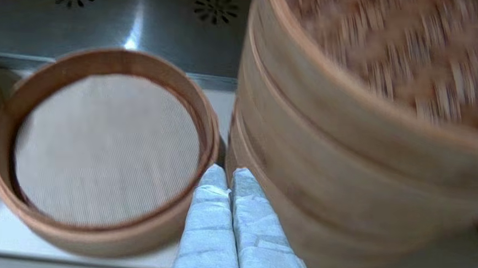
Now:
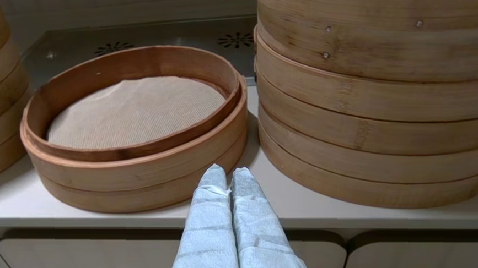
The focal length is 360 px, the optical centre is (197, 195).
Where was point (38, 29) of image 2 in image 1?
out of view
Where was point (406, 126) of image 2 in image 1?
[348, 244]
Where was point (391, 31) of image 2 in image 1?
[352, 203]
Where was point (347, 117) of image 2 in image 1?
[304, 227]
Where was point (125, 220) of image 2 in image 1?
[102, 261]
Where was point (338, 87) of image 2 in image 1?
[301, 211]
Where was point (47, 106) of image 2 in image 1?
[11, 119]
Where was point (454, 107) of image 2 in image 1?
[386, 240]
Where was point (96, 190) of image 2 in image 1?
[76, 244]
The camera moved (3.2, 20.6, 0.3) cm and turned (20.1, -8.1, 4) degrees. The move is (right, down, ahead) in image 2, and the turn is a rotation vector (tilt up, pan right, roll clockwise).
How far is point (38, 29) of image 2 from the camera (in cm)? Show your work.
Same point in image 1: out of view, so can't triangulate
Depth ≈ 87.5 cm
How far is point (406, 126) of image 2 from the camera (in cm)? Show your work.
Same point in image 1: (348, 244)
Lens distortion: small
Corrected for the turn = (348, 244) rotated by (-20.1, 8.1, -4) degrees = (445, 380)
Disparity in y = 380 - 126 = 254 px
Pixels from centre = 380 - 195 = 185 px
Depth = (focal length · move down - pixels from centre · move ahead) / disparity = (360 · 20.6 - 185 · 0.3) / 254 = (7416 - 55.5) / 254 = 7360.5 / 254 = 29.0 cm
